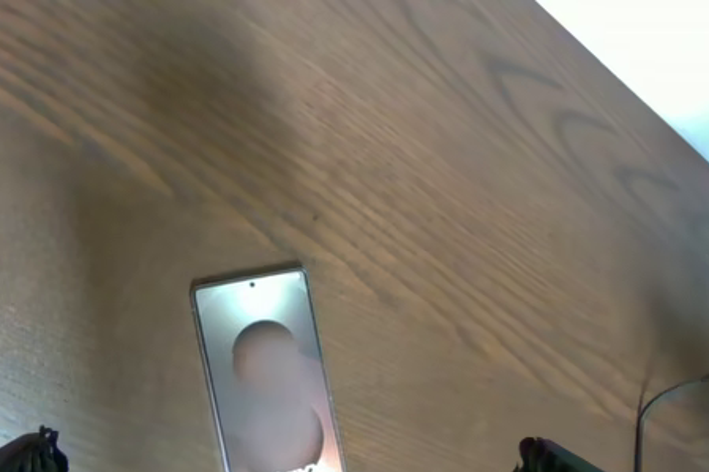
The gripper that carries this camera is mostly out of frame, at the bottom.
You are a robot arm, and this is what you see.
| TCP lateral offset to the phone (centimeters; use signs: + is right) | -1.7 |
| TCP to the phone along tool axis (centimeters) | 18.4 |
